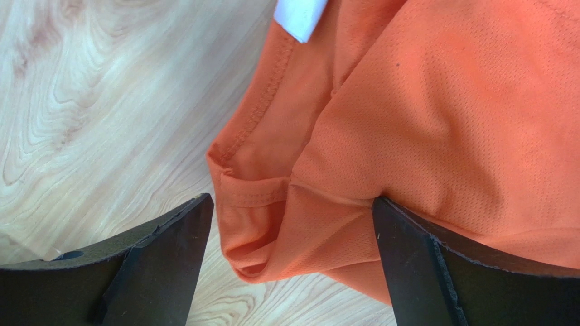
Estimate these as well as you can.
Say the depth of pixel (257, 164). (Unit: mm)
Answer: 153 mm
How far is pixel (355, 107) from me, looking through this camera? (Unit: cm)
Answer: 12.1 cm
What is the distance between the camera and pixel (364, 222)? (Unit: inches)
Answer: 5.5 in
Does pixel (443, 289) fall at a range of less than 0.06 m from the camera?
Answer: no
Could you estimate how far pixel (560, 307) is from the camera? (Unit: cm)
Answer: 4.8 cm
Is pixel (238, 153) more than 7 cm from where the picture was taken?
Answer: yes
